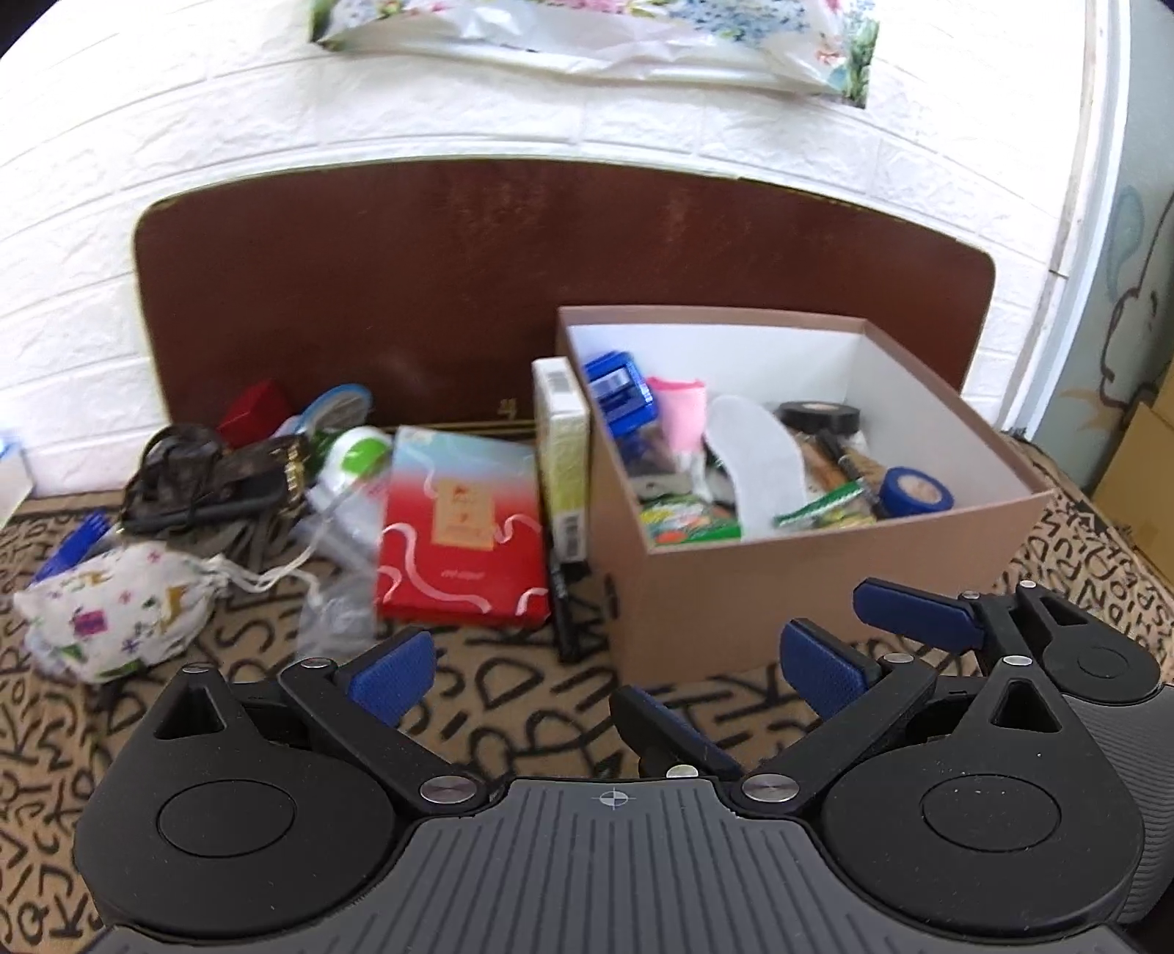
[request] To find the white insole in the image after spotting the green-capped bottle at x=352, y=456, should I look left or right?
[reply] right
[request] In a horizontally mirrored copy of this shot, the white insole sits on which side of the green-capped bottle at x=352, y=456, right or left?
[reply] left
